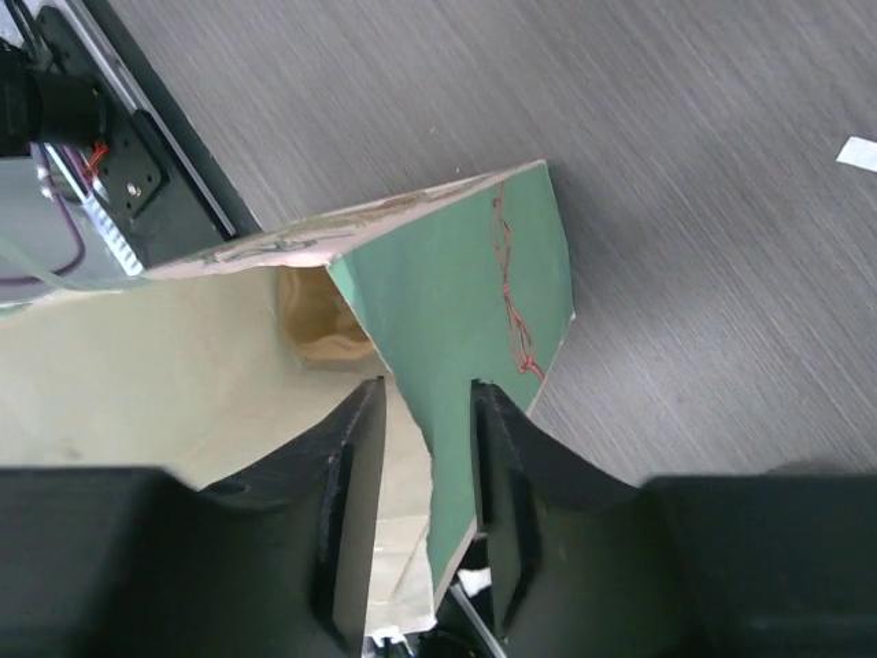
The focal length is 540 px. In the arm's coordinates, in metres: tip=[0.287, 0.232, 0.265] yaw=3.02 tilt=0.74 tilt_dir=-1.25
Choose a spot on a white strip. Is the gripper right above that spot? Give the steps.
White strip: pixel (851, 154)
Going straight down, the gripper lands at: (455, 373)
Offset right in the picture ≈ 0.155 m
Offset up in the picture ≈ 0.082 m
Picture right, in the arm's axes = (cos(yaw), sin(yaw)) = (cos(3.02), sin(3.02)) = (-0.993, 0.121)
Picture up, in the arm's axes = (-sin(yaw), cos(yaw)) = (-0.121, -0.993)
Move = offset right × picture right + offset up × picture up = 0.155 × (-0.993, 0.121) + 0.082 × (-0.121, -0.993) = (-0.164, -0.063) m
Goal = tip + move = (0.287, 0.232) + (-0.164, -0.063) = (0.123, 0.169) m
Distance to move = √((-0.164)² + (-0.063)²) = 0.176 m
Lined up (within 0.02 m)? 0.176 ≥ 0.02, so no
